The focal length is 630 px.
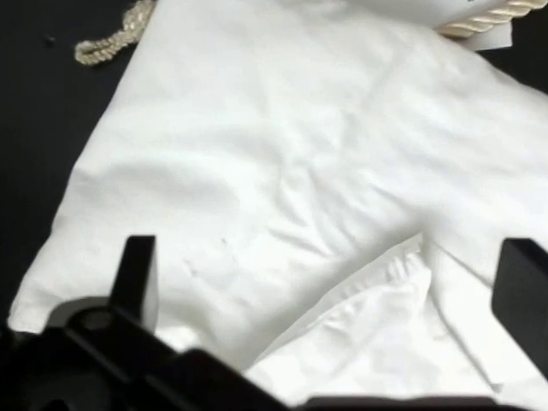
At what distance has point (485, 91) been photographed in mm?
345

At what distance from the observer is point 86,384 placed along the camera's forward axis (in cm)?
11.0

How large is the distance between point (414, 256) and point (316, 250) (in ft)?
0.17

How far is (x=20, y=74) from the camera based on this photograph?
1.172 ft

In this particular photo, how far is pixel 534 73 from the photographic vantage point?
367 millimetres

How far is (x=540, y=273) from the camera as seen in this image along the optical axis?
0.482 feet

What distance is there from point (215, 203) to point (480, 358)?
16.3 centimetres

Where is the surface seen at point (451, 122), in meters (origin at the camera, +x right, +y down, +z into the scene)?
(0.093, -0.044, 0.345)

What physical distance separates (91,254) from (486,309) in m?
0.21

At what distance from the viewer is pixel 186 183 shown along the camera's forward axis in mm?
345

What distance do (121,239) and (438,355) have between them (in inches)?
7.09

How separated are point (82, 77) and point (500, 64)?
23.8 cm

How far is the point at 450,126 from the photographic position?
1.132 feet

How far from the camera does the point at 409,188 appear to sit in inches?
13.67

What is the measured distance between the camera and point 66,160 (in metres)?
0.36

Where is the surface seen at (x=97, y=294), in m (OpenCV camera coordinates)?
(-0.099, 0.050, 0.344)

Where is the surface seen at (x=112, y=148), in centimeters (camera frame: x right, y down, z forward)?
(-9.0, -3.2, 34.2)

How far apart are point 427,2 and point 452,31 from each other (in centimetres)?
2.3
